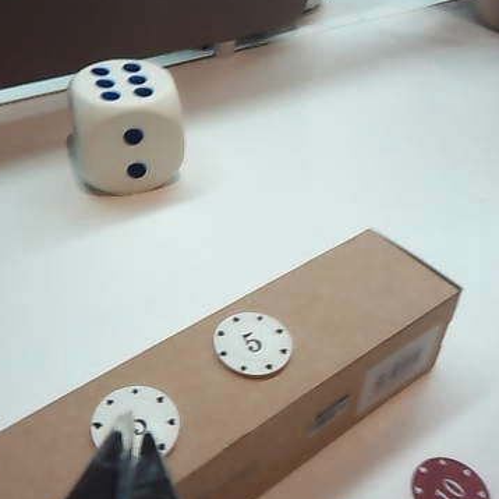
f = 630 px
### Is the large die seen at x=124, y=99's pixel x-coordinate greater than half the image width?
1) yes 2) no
2

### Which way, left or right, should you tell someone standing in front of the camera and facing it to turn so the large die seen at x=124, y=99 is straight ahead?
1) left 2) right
2

